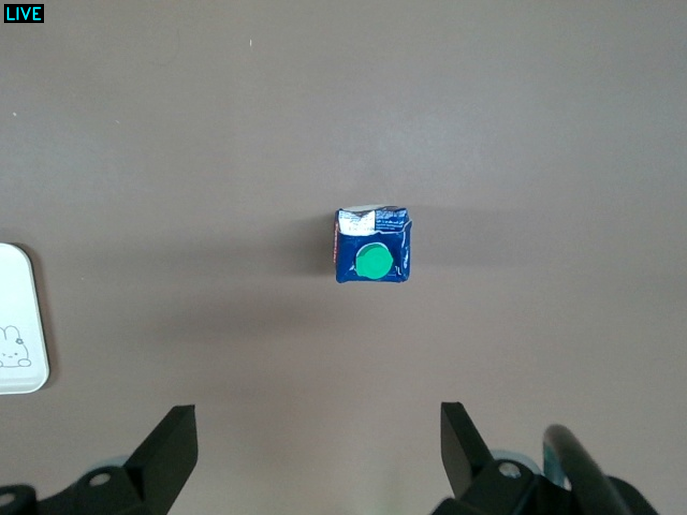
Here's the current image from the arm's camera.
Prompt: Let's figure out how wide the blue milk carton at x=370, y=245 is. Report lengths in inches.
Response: 2.8 inches.

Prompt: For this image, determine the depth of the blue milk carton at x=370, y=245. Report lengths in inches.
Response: 14.9 inches.

